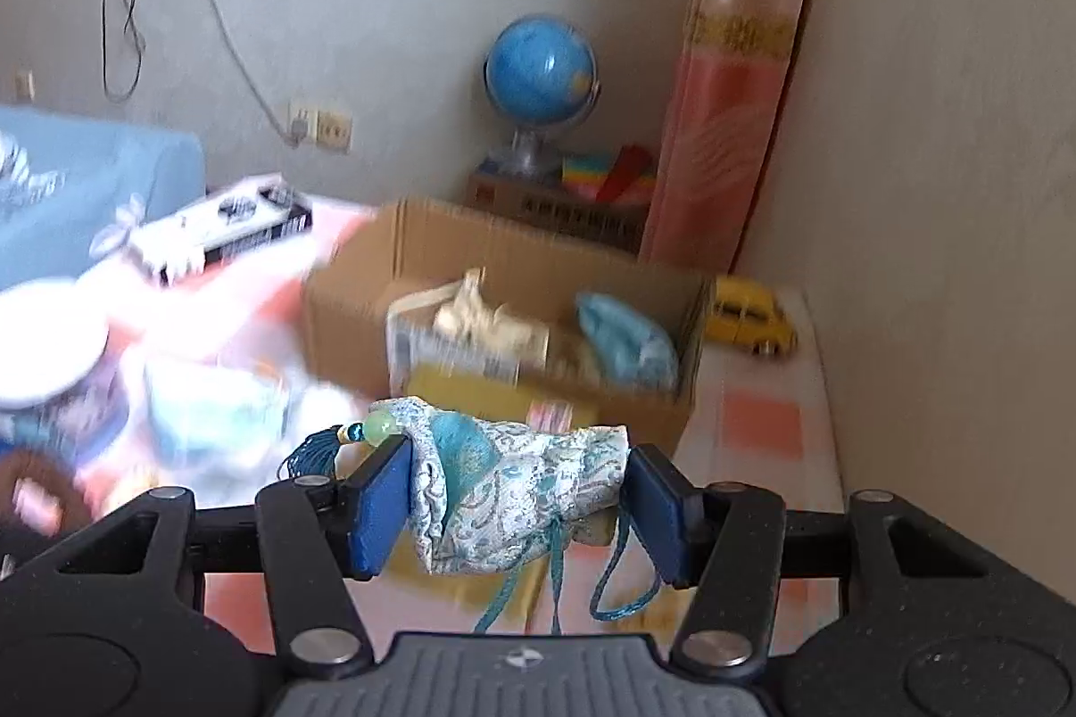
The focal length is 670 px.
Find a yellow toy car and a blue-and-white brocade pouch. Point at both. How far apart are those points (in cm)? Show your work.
Yellow toy car: at (751, 327), depth ~ 47.8 cm
Blue-and-white brocade pouch: at (519, 483), depth ~ 12.7 cm
Offset in the image plane ~ 16.9 cm
Depth offset = 47.8 - 12.7 = 35.1 cm
Total distance = sqrt(offset in the image plane**2 + depth offset**2) = sqrt(16.9**2 + 35.1**2) = 39.0 cm
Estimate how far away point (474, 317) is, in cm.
41.8
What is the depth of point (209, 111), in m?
1.49
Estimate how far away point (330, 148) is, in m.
1.48
